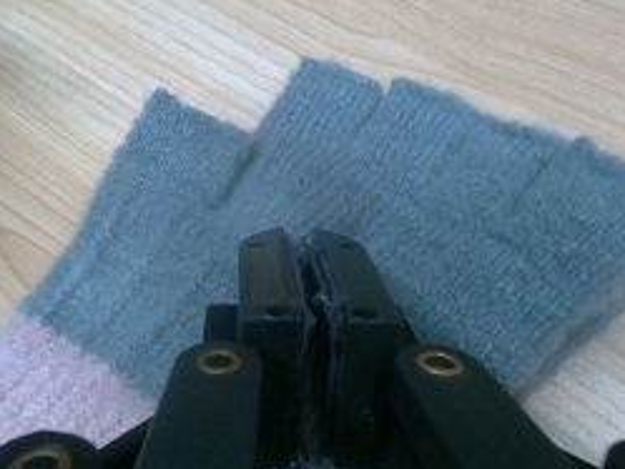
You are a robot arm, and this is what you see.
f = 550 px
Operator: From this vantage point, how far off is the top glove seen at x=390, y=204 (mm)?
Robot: 107 mm
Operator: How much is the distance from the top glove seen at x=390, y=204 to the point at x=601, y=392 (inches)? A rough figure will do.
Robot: 3 in
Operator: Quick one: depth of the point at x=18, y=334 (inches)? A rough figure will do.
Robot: 5 in
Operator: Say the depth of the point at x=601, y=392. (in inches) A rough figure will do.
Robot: 5 in
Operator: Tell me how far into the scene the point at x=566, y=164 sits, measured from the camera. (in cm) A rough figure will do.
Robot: 11 cm
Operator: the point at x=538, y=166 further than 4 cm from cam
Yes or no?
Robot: yes
